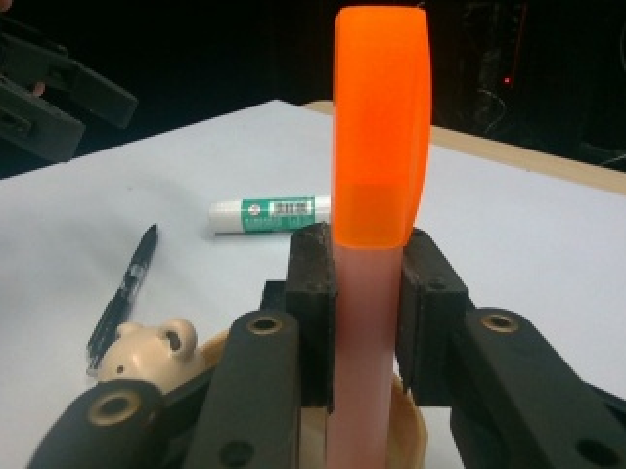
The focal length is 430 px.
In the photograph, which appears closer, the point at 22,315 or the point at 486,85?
the point at 22,315

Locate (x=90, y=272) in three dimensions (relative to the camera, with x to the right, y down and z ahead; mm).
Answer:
(-160, 27, 307)

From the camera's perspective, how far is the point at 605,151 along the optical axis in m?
1.384

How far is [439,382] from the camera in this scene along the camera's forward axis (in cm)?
7.9

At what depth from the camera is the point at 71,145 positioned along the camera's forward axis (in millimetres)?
209

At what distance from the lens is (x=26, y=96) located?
199 millimetres

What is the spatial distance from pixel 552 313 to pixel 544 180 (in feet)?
0.570

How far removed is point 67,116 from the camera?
205 mm

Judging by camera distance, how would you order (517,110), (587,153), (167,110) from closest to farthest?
1. (167,110)
2. (587,153)
3. (517,110)

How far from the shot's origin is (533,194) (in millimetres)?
353

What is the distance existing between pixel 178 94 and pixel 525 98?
1240mm

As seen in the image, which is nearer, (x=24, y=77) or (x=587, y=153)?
(x=24, y=77)

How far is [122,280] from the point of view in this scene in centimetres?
28.5

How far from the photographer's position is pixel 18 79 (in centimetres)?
26.1

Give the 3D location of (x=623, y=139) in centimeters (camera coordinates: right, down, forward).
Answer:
(99.0, -30.3, 133.4)

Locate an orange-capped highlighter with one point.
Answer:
(380, 147)

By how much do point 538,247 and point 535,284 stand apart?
0.139 feet

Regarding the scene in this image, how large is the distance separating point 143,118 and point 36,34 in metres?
0.961
